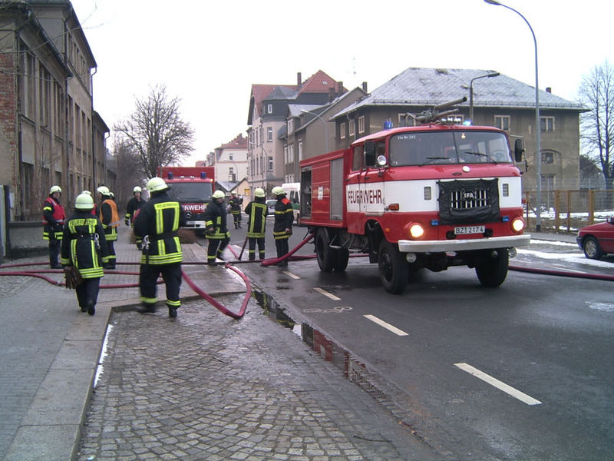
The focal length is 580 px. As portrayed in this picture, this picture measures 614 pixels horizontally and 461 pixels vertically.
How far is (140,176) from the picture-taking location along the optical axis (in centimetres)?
6756

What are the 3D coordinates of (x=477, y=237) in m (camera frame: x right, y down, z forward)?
(2.73, 0.10, 9.33)

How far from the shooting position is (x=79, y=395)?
4.61m

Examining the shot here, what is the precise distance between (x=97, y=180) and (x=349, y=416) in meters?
42.7

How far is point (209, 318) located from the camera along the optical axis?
8414mm

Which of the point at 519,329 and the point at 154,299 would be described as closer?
the point at 519,329

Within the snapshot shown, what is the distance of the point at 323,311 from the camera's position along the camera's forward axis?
8727 millimetres

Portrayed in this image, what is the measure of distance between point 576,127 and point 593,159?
41.2ft

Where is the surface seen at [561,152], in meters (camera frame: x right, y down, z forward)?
(21.79, -6.67, 49.97)

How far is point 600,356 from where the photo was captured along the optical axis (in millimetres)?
5934

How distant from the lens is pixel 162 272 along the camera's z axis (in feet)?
27.1

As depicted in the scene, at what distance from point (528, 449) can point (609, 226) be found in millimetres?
12244

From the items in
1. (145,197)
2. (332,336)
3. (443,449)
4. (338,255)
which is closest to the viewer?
(443,449)

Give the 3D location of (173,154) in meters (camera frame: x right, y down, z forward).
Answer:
(-12.68, -7.23, 55.22)

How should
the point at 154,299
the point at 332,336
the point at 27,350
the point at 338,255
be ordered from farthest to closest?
1. the point at 338,255
2. the point at 154,299
3. the point at 332,336
4. the point at 27,350

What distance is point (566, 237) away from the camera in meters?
22.8

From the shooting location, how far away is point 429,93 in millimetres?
46875

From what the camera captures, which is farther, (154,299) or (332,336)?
(154,299)

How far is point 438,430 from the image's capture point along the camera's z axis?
4195 mm

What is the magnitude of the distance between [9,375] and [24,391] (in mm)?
532

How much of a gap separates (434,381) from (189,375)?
230 centimetres

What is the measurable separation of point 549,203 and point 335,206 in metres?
16.8

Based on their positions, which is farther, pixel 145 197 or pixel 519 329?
pixel 145 197
